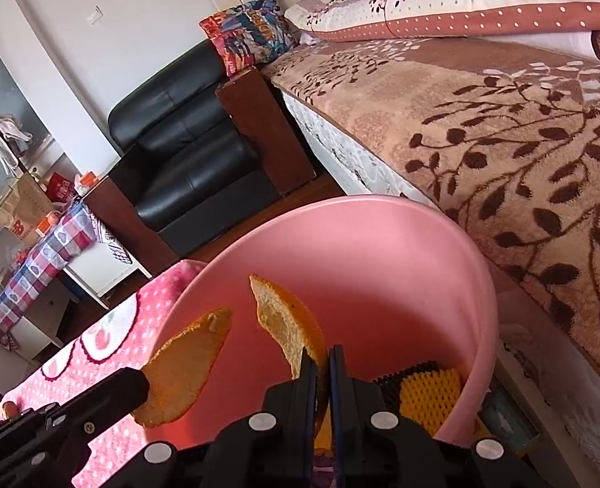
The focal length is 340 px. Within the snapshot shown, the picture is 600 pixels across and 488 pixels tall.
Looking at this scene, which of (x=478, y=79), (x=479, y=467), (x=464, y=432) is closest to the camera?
(x=479, y=467)

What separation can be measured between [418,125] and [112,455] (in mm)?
435

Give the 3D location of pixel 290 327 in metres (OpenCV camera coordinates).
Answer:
(-0.004, 0.031, 0.124)

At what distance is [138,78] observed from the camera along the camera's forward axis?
162.9 cm

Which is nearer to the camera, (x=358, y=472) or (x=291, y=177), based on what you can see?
(x=358, y=472)

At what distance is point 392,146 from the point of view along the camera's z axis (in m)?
0.353

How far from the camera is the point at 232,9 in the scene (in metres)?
1.373

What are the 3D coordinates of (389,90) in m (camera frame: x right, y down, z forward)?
(0.125, -0.226, 0.442)

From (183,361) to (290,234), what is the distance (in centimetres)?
14.2

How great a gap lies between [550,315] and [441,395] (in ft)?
0.436

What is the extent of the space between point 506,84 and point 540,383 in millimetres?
305

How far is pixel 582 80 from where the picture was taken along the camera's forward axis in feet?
0.712

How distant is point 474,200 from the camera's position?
0.750 feet

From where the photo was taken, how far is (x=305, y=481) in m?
0.061

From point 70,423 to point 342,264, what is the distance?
8.75 inches

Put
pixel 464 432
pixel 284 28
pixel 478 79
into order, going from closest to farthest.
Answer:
pixel 464 432, pixel 478 79, pixel 284 28

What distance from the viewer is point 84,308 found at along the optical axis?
6.003 feet

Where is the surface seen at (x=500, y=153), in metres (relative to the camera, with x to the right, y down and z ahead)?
(0.157, -0.075, 0.228)

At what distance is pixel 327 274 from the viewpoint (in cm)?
28.0

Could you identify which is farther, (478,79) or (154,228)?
(154,228)

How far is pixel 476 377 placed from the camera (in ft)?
0.349

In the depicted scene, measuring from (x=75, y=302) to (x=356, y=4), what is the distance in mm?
2364

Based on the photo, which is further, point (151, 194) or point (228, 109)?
point (151, 194)
